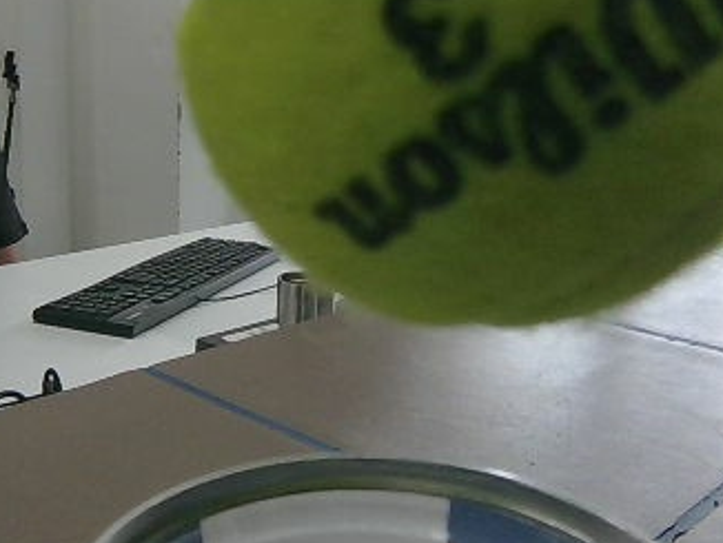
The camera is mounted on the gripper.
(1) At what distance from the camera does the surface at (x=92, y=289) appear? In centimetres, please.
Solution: 130.5 cm
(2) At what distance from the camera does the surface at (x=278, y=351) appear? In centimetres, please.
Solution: 85.3 cm
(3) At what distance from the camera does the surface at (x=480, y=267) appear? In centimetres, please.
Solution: 13.8 cm
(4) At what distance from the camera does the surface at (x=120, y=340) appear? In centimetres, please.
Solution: 116.5 cm
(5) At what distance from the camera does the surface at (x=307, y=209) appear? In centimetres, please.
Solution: 13.7 cm
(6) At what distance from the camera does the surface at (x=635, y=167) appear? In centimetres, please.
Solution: 13.3 cm
